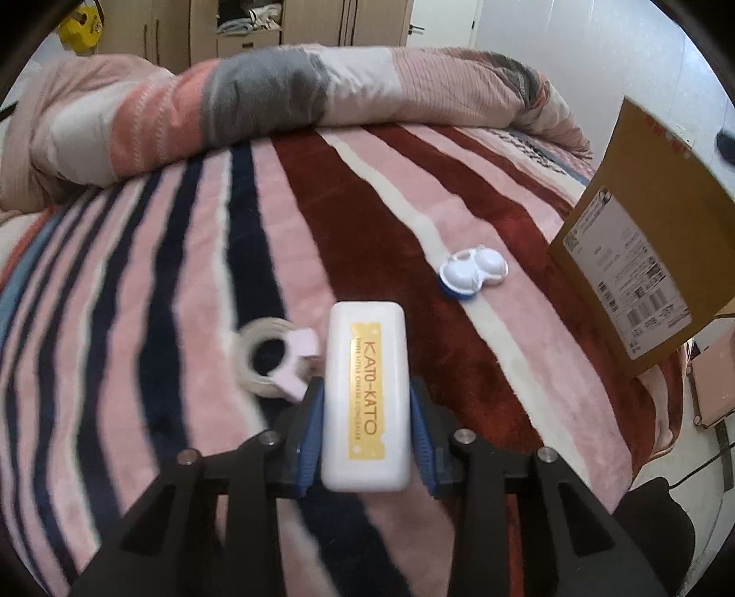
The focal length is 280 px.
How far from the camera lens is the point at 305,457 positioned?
7.8cm

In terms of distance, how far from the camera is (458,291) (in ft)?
0.587

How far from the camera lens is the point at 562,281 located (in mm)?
210

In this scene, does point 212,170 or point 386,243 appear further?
point 212,170

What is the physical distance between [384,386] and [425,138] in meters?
0.430

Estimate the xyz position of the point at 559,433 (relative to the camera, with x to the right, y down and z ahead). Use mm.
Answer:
(121, 77, 135)

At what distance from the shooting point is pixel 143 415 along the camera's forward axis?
0.375 ft

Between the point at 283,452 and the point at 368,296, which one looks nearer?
the point at 283,452

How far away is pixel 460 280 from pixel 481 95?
0.573m

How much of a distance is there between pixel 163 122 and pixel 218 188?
0.180 metres

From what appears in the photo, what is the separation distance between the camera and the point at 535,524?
0.048m

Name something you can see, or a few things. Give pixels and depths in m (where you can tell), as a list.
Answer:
- white concealer case (366, 395): 0.110 m
- blanket (138, 276): 0.175 m
- duvet (257, 101): 0.300 m
- box (653, 239)

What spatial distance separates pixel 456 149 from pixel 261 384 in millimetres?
422

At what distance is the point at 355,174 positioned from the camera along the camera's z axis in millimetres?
278

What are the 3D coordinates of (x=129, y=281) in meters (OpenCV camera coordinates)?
(-0.196, -0.025, 0.171)

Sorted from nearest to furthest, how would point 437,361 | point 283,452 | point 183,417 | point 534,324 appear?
point 283,452, point 183,417, point 437,361, point 534,324

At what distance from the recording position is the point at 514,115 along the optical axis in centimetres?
54.1

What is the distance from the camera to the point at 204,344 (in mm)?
147
